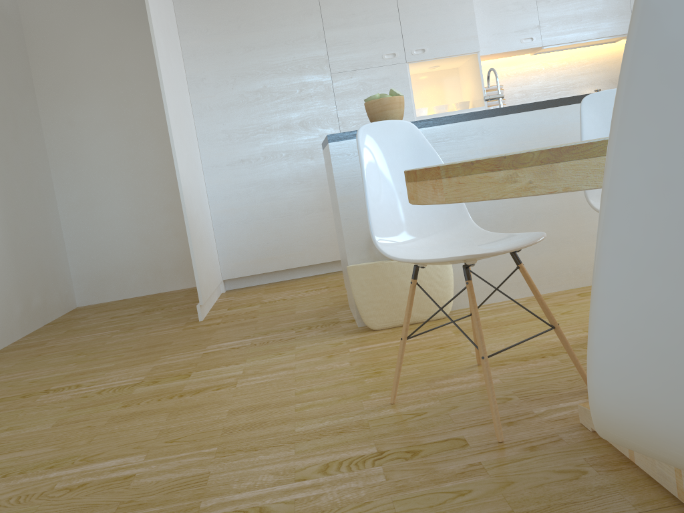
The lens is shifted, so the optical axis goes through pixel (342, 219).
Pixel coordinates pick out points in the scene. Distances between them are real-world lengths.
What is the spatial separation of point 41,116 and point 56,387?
3117 millimetres

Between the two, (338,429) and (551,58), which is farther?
(551,58)

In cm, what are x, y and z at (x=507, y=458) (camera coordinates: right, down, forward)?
(40, 58, 143)

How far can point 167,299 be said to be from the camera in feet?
15.6

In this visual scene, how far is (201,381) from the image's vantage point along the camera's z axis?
2444 millimetres

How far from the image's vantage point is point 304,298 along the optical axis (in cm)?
387

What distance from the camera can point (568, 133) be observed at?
2.93m

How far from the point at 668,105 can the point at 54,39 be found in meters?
5.55

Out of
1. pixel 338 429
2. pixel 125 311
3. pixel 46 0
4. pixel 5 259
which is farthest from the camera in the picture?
pixel 46 0

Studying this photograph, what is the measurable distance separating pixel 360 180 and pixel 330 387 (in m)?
1.09

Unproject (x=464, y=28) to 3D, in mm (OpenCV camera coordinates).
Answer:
(967, -1506, 4665)

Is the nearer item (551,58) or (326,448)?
(326,448)

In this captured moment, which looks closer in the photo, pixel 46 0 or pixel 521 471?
pixel 521 471

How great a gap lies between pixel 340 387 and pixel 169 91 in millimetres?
2421

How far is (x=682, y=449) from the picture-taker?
1.39 feet

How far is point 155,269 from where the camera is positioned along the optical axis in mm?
5177

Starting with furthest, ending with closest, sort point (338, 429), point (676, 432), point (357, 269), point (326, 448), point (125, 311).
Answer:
1. point (125, 311)
2. point (357, 269)
3. point (338, 429)
4. point (326, 448)
5. point (676, 432)

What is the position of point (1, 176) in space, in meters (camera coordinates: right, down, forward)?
(-2.42, -0.31, 4.20)

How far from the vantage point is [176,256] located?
5.18 meters

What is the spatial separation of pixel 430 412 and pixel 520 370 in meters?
0.41

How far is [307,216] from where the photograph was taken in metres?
4.65

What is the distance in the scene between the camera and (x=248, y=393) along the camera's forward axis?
86.7 inches

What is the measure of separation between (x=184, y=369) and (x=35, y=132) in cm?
321
